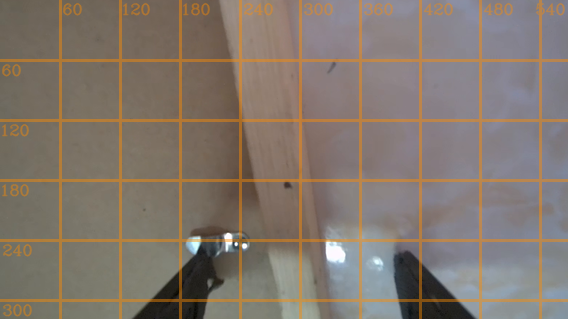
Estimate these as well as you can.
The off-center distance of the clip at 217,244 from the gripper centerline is 3.3 centimetres to the left.
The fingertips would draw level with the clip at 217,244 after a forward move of 1.0 centimetres.
